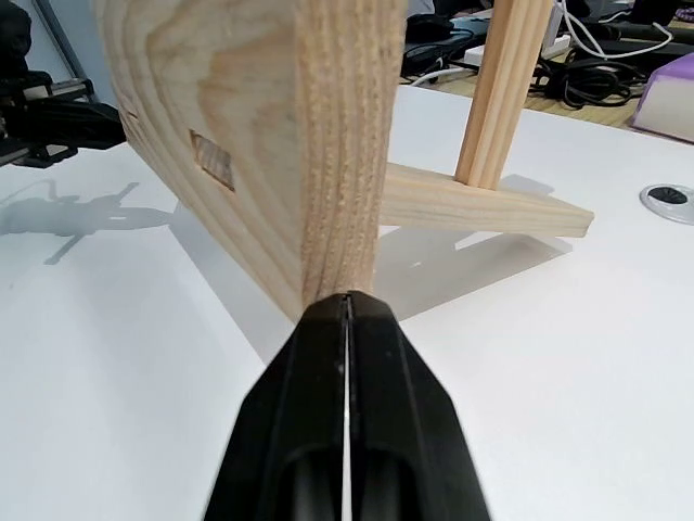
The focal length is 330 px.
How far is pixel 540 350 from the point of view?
18.4 centimetres

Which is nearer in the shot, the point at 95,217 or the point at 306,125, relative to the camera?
the point at 306,125

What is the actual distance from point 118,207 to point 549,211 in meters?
0.38

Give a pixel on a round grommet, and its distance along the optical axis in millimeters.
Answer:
[665,197], 271 millimeters

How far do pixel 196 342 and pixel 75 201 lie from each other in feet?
0.92

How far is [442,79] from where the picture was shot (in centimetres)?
56.4

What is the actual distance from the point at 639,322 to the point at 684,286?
0.169ft

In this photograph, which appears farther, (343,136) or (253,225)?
(253,225)

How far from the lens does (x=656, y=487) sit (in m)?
0.13

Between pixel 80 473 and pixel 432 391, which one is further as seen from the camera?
pixel 80 473

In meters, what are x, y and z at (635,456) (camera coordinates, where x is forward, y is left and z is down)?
(0.143, -0.127, 0.077)

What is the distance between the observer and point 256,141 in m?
0.09

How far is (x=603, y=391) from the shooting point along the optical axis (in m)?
0.17

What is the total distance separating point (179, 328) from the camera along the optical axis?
21.7 cm

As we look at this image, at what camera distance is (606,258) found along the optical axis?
22.9 cm

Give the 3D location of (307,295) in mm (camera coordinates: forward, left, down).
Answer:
(105, 12, 5)

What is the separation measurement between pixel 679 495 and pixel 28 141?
16.51 inches

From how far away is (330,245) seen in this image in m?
0.10
